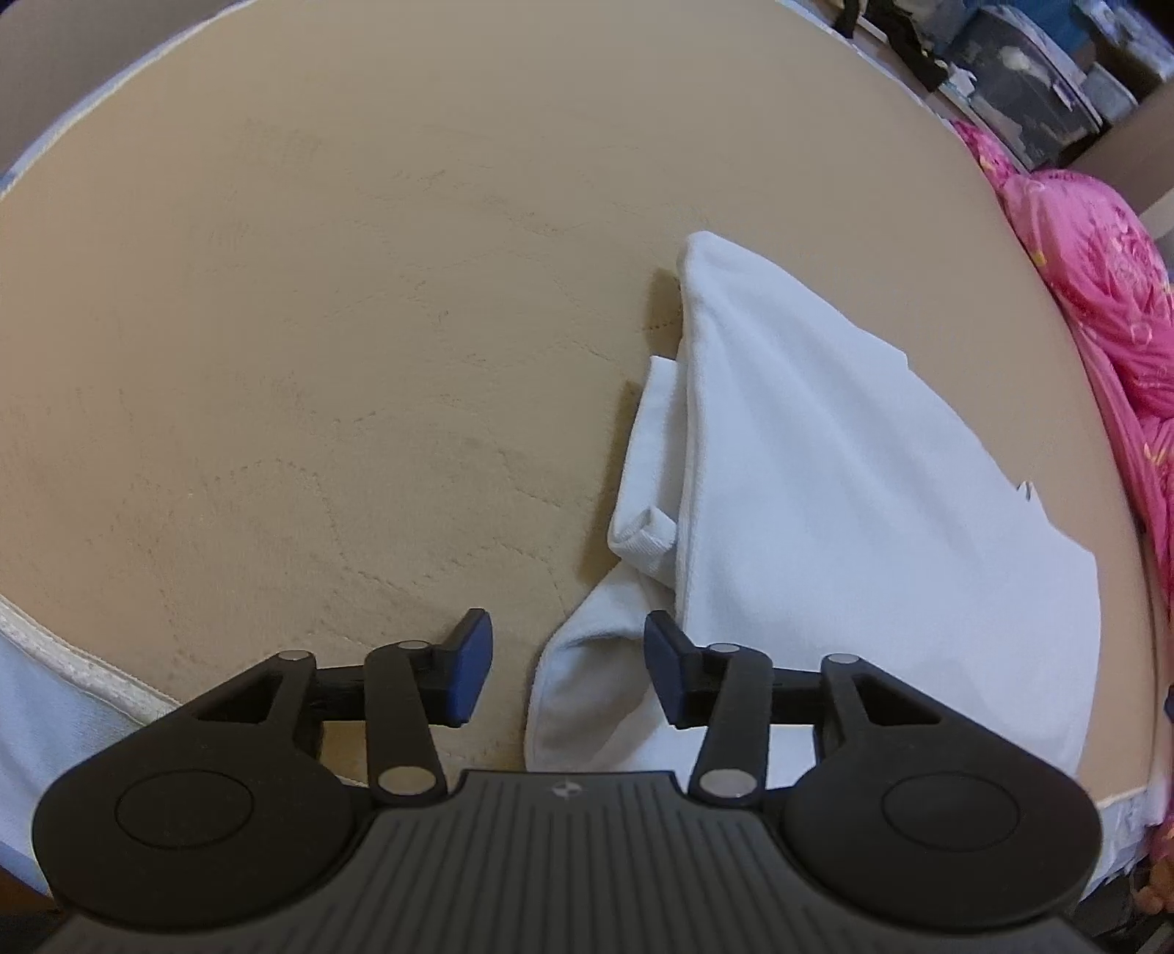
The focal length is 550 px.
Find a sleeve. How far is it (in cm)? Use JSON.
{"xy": [646, 470], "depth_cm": 20.0}
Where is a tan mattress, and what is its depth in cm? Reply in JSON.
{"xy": [331, 331], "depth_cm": 21.1}
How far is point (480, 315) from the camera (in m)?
0.24
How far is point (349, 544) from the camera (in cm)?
18.7
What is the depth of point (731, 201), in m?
0.35
